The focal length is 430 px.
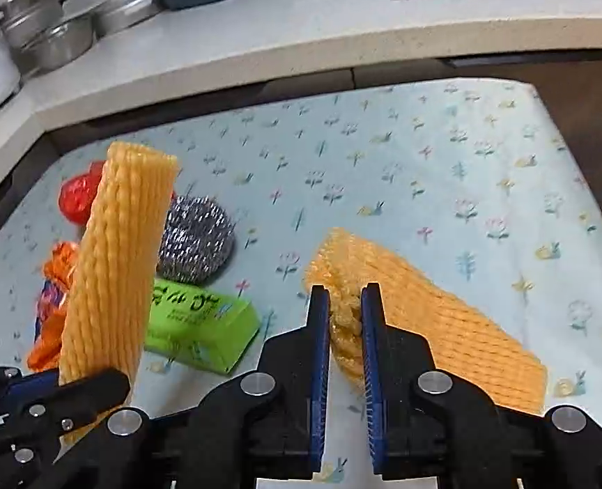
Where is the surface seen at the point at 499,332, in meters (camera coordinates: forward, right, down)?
(0.145, 0.072, 0.034)

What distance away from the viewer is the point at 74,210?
0.368m

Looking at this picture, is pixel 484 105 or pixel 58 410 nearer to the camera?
pixel 58 410

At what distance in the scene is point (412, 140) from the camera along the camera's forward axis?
14.76 inches

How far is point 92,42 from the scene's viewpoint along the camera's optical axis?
0.774 metres

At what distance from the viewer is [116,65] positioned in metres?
0.594

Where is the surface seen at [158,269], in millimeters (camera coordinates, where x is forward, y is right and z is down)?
(307, -105, 20)

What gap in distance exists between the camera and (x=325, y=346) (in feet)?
0.310

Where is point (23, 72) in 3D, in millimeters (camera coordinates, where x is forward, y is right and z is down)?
(758, -630, -353)

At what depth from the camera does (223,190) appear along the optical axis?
0.401 meters

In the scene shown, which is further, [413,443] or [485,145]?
[485,145]

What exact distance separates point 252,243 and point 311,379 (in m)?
0.258

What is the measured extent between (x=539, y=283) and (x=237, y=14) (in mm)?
590

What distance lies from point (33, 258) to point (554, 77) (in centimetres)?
64.6

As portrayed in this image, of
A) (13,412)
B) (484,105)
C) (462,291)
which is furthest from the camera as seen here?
(484,105)

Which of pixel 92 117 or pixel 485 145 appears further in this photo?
pixel 92 117

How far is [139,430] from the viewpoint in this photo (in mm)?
69

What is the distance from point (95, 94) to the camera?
0.534m

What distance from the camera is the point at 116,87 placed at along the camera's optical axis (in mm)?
521

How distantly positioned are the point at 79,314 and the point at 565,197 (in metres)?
0.315

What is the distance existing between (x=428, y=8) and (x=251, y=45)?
0.218m

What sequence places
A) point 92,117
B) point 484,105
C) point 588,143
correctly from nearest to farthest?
point 484,105 → point 588,143 → point 92,117

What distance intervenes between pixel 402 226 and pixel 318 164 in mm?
116
